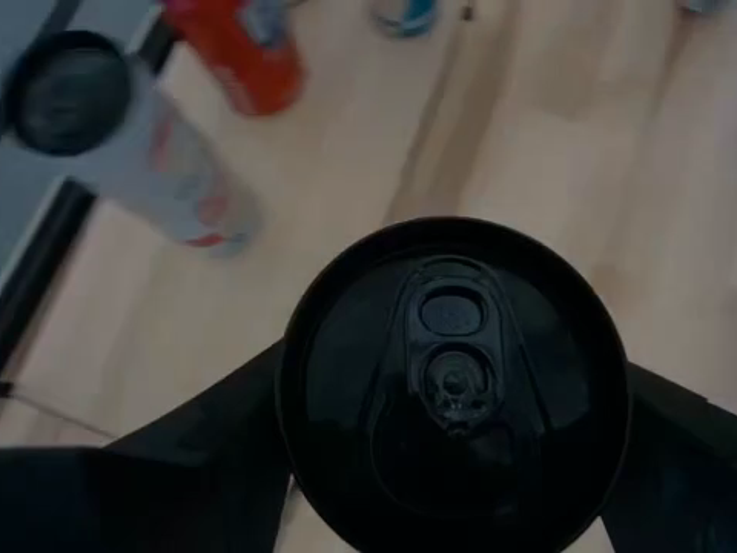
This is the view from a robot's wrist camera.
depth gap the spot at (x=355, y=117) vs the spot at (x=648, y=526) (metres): 0.28
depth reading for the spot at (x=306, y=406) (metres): 0.09
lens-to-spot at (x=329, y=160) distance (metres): 0.35
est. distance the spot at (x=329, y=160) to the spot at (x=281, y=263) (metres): 0.08
